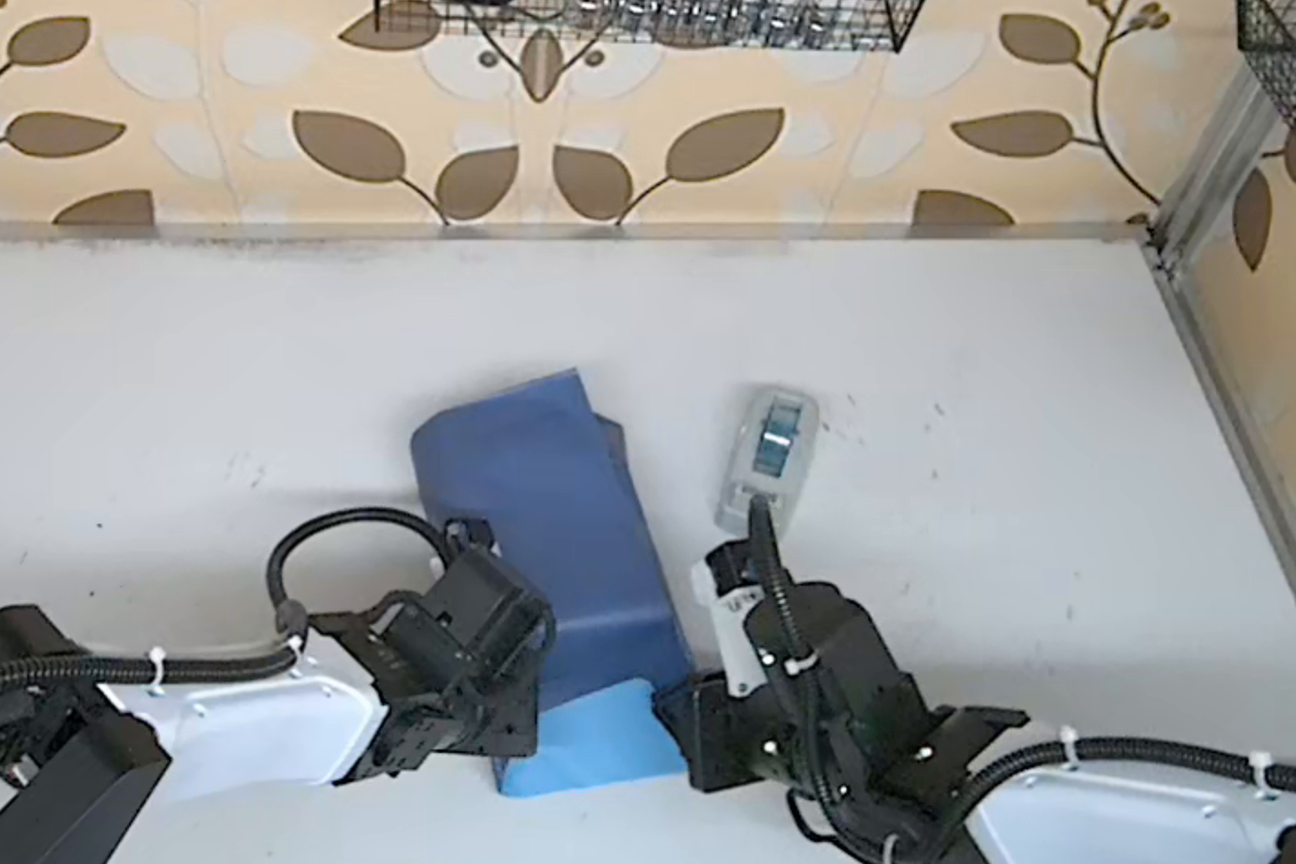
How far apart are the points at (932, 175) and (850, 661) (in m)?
0.637
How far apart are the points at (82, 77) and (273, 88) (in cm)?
16.0
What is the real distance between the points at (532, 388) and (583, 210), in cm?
29.7
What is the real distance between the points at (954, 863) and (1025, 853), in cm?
4.7
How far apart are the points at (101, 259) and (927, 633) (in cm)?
77.2
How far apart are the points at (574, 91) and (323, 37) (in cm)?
21.8
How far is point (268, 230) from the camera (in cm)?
125.6
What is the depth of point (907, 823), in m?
0.658
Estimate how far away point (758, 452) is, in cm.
103.5
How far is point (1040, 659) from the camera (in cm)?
95.8
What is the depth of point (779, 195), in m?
1.225
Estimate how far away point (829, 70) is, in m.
1.127
